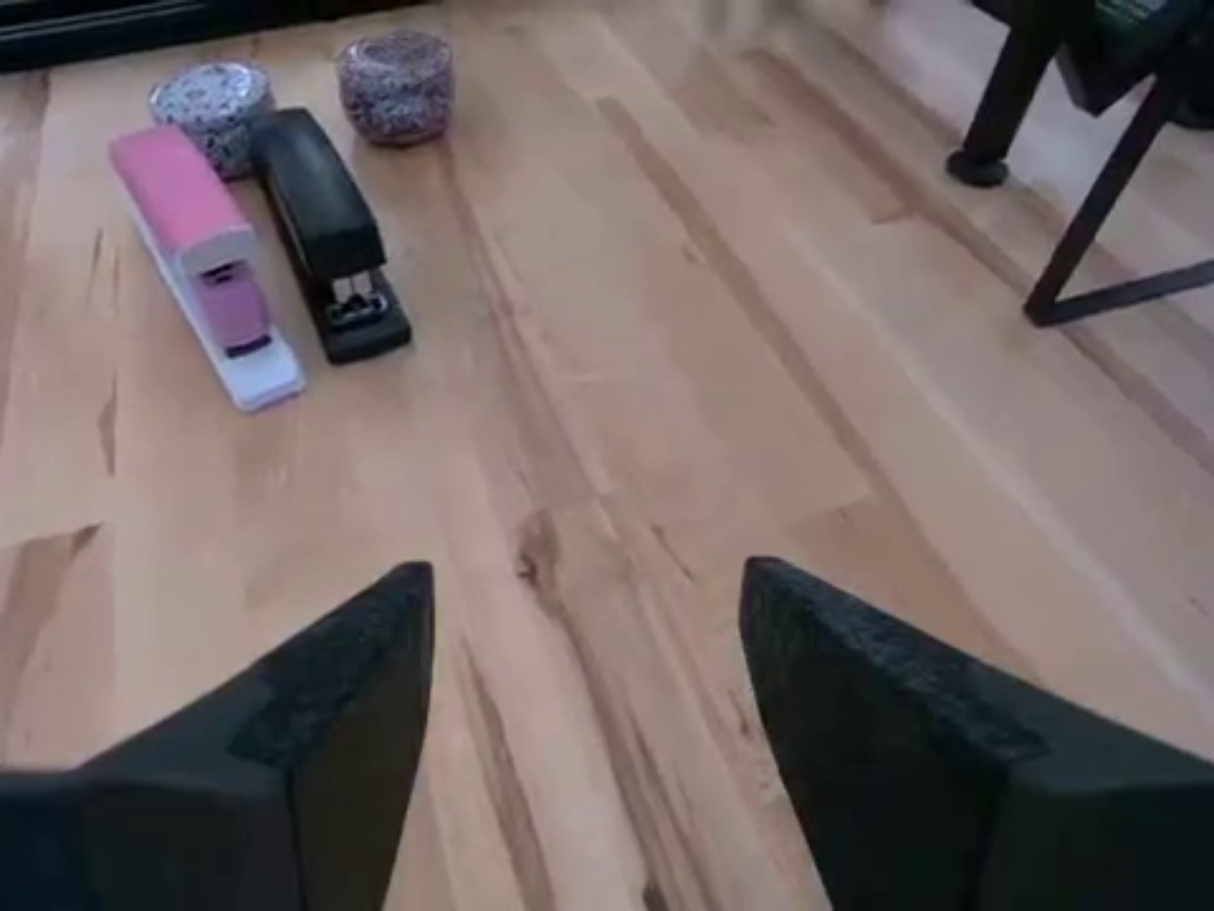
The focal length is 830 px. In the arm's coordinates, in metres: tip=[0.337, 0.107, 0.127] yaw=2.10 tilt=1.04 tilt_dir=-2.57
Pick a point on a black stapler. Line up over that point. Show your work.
Black stapler: pixel (327, 229)
Where the gripper would land: (609, 854)
Gap right in the image: about -0.092 m
Gap up in the image: about 0.203 m
Image right, in the arm's axes = (cos(yaw), sin(yaw)) = (cos(2.10), sin(2.10)) = (-0.505, 0.863)
Image up, in the arm's axes = (-sin(yaw), cos(yaw)) = (-0.863, -0.505)
Move = gap right * image right + gap up * image up = -0.092 * (-0.505, 0.863) + 0.203 * (-0.863, -0.505) = (-0.129, -0.182) m
Target = tip + move = (0.337, 0.107) + (-0.129, -0.182) = (0.208, -0.075) m
Length of the move = sqrt((-0.129)^2 + (-0.182)^2) = 0.223 m
Lined up to begin with (within 0.02 m)? 0.223 >= 0.02, so no
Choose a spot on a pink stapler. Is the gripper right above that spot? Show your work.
Pink stapler: pixel (201, 266)
Where the gripper would land: (609, 854)
Gap right in the image: about -0.128 m
Gap up in the image: about 0.170 m
Image right, in the arm's axes = (cos(yaw), sin(yaw)) = (cos(2.10), sin(2.10)) = (-0.505, 0.863)
Image up, in the arm's axes = (-sin(yaw), cos(yaw)) = (-0.863, -0.505)
Move = gap right * image right + gap up * image up = -0.128 * (-0.505, 0.863) + 0.170 * (-0.863, -0.505) = (-0.082, -0.196) m
Target = tip + move = (0.337, 0.107) + (-0.082, -0.196) = (0.255, -0.089) m
Length of the move = sqrt((-0.082)^2 + (-0.196)^2) = 0.212 m
Lined up (within 0.02 m)? 0.212 >= 0.02, so no
